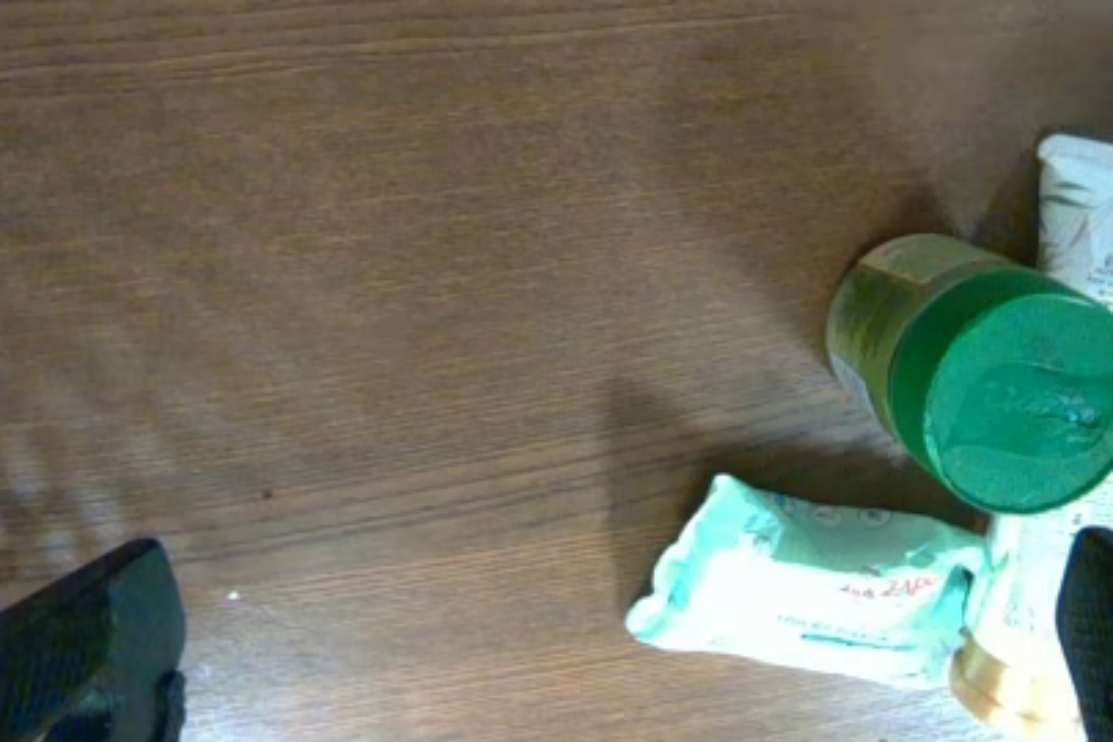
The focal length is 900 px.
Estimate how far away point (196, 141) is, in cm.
28.7
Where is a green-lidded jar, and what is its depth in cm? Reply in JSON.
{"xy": [987, 361], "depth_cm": 23.9}
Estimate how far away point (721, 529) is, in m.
0.299
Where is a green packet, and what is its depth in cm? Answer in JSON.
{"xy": [803, 583], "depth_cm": 30.0}
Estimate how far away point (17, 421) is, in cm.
30.1
